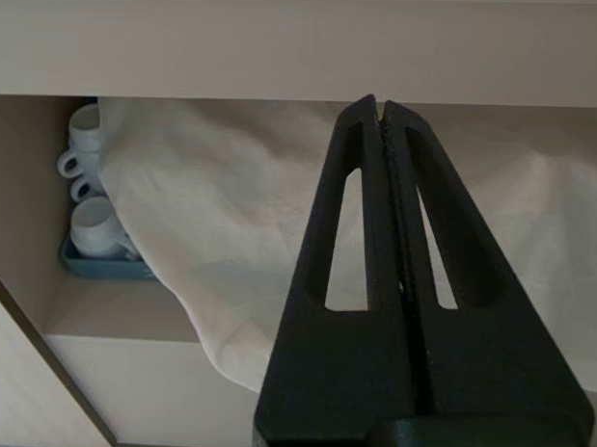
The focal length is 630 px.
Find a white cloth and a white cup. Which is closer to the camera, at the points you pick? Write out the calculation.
White cloth: at (592, 181), depth: about 65.5 cm
White cup: at (99, 237), depth: about 77.5 cm
Compare the depths: 65.5 < 77.5
Closer: white cloth
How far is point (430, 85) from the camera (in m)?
0.438
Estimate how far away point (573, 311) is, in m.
0.704
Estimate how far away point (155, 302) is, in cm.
78.2
